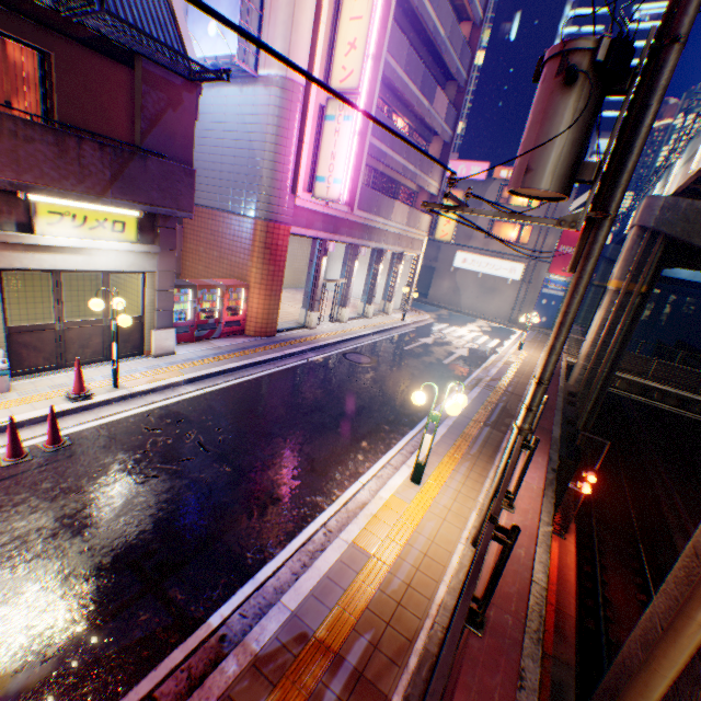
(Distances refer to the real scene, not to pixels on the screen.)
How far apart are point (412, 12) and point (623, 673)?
23364 millimetres

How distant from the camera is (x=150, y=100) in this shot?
7.71m

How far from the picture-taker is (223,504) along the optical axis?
614 centimetres

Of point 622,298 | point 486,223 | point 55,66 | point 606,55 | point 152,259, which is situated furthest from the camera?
point 486,223

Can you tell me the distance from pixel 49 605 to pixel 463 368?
15412mm

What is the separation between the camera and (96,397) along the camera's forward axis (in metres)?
8.09

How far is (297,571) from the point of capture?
5.20 metres

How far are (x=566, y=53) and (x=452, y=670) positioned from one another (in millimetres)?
7053

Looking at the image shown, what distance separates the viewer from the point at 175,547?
17.1 ft

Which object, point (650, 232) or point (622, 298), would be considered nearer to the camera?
point (650, 232)

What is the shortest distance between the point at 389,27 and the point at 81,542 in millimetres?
18988

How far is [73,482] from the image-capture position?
19.5 ft

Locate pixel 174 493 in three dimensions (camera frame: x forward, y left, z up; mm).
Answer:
(6152, 3086, -2509)

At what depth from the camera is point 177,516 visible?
5715 millimetres

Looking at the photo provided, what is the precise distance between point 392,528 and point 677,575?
3718 millimetres

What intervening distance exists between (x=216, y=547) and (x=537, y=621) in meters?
4.64

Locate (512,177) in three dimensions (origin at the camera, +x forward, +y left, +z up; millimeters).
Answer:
(4703, -2168, 2315)

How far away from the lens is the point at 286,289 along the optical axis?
25812 millimetres

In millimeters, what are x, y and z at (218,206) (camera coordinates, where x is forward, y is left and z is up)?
(13859, 5219, 5695)

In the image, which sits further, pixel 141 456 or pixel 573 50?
pixel 141 456

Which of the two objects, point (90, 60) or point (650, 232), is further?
point (650, 232)

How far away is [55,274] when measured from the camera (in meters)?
8.10

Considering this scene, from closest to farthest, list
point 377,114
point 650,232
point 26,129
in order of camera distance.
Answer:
point 26,129
point 377,114
point 650,232
